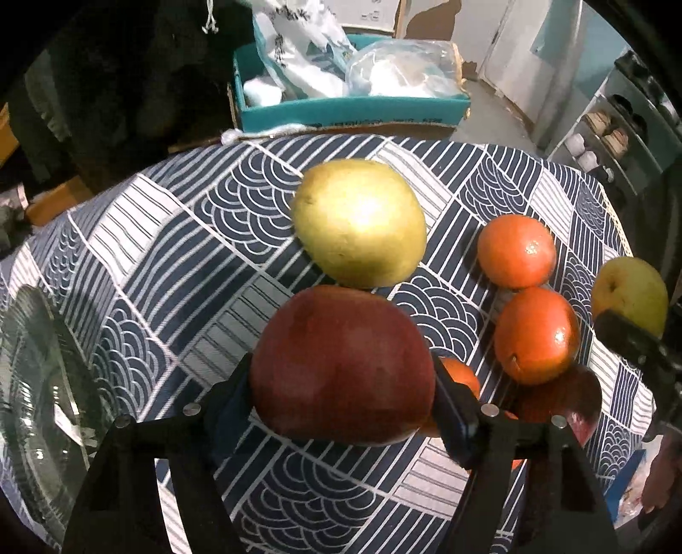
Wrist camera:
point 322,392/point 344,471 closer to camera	point 322,392
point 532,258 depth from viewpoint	13.6cm
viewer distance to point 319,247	12.5cm
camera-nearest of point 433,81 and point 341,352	point 341,352
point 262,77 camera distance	29.9cm
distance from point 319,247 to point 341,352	6.4cm
